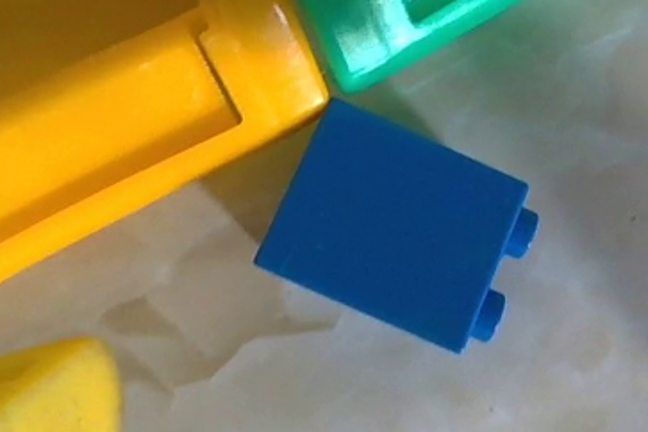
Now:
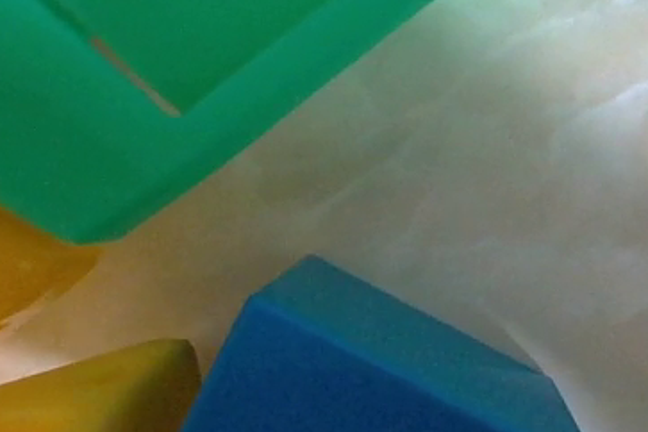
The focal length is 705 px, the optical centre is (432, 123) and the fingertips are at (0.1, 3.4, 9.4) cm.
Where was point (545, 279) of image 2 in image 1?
[551, 142]
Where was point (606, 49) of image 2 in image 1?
[592, 13]
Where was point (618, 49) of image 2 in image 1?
[600, 12]
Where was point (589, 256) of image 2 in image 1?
[578, 132]
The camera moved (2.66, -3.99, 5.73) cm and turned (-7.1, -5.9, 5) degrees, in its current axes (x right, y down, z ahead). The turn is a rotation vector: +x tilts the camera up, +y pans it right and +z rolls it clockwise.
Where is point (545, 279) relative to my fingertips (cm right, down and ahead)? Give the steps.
Same point in image 1: (551, 142)
Lens distortion: small
Corrected for the turn = (551, 142) rotated by (7.1, 5.9, -5) degrees = (625, 40)
Disparity in y = 40 - 279 = -239 px
Pixels from centre = 40 - 123 = -83 px
Depth = (focal length * move down - pixels from centre * move ahead) / disparity = (705 * (-3.99) - (-83) * 5.73) / (-239) = (-2812.95 - (-475.59)) / (-239) = -2337.36 / (-239) = 9.8 cm
Right of the camera = (x - centre x) * depth / focal length = (545 - 432) * 9.8 / 705 = 1.6 cm
Down from the camera = (y - centre y) * depth / focal length = (279 - 123) * 9.8 / 705 = 2.2 cm
From the fingertips = (right, down, depth) - fingertips = (1.6, 2.2, 9.8) - (0.1, 3.4, 9.4) = (1.5, -1.2, 0.4) cm
Between the fingers? maybe
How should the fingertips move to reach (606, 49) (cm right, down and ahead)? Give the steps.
Same point in image 1: (592, 13)
Lens distortion: small
Corrected for the turn = (592, 13) rotated by (7.1, 5.9, -5) degrees = (662, -101)
Disparity in y = -101 - 49 = -150 px
Pixels from centre = -101 - 123 = -224 px
Depth = (focal length * move down - pixels from centre * move ahead) / disparity = (705 * (-3.99) - (-224) * 5.73) / (-150) = (-2812.95 - (-1283.52)) / (-150) = -1529.43 / (-150) = 10.2 cm
Right of the camera = (x - centre x) * depth / focal length = (606 - 432) * 10.2 / 705 = 2.5 cm
Down from the camera = (y - centre y) * depth / focal length = (49 - 123) * 10.2 / 705 = -1.1 cm
From the fingertips = (right, down, depth) - fingertips = (2.5, -1.1, 10.2) - (0.1, 3.4, 9.4) = (2.4, -4.5, 0.8) cm
Between the fingers? no
